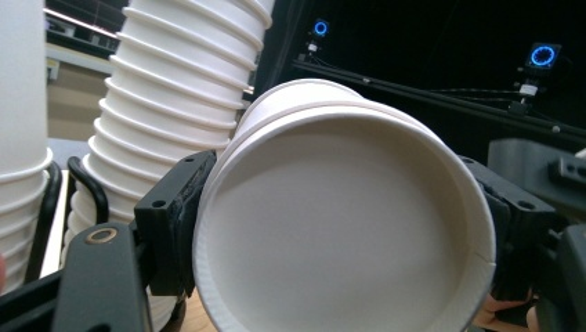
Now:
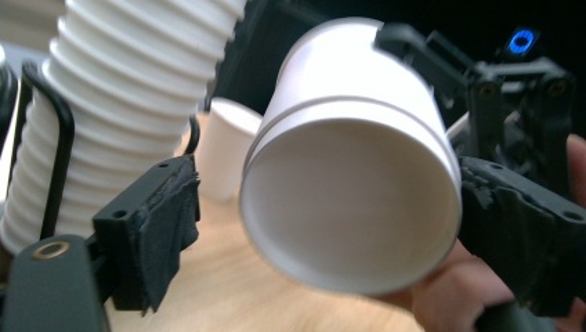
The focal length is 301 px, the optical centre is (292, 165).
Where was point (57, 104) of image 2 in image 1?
[93, 189]
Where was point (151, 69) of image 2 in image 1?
[170, 148]
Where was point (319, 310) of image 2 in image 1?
out of view
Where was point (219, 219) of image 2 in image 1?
hidden
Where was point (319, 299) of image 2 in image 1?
out of view
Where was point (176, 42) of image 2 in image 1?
[189, 121]
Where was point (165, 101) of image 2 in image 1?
hidden
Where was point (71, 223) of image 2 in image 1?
hidden
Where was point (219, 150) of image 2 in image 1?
hidden
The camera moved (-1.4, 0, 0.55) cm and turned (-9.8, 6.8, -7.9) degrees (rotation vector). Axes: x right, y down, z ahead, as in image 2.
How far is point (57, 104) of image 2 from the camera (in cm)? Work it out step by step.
Same point in image 1: (93, 189)
Lens distortion: small
With the camera's turn undone = (93, 189) rotated by (9.8, -6.8, 7.9) degrees = (37, 104)
Disparity in x = 37 - 57 = -20 px
Pixels from centre = 37 - 292 = -255 px
Depth = (focal length × move right - pixels from centre × move ahead) / disparity = (301 × (-1.4) - (-255) × 0.55) / (-20) = (-421.4 - (-140.25)) / (-20) = -281.15 / (-20) = 14.1 cm
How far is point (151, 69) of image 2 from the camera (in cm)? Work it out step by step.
Same point in image 1: (170, 148)
Lens distortion: small
With the camera's turn undone = (170, 148) rotated by (9.8, -6.8, 7.9) degrees = (129, 72)
Disparity in x = 129 - 151 = -22 px
Pixels from centre = 129 - 292 = -163 px
Depth = (focal length × move right - pixels from centre × move ahead) / disparity = (301 × (-1.4) - (-163) × 0.55) / (-22) = (-421.4 - (-89.65)) / (-22) = -331.75 / (-22) = 15.1 cm
